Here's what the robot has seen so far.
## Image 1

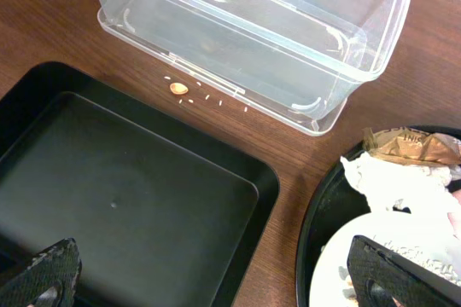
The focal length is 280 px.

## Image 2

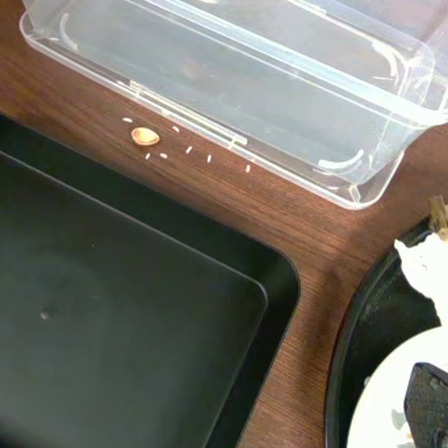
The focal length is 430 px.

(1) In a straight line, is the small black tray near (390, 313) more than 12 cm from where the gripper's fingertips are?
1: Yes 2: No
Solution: 1
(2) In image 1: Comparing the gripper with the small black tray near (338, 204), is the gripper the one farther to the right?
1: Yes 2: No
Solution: 2
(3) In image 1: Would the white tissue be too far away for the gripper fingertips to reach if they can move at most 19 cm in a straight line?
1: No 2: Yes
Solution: 2
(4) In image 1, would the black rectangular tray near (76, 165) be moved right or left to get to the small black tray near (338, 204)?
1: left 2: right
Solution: 2
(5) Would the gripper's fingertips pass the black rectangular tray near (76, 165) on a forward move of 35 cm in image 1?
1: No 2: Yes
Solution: 2
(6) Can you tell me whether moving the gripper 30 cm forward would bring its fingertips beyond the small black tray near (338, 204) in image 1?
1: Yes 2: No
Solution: 1
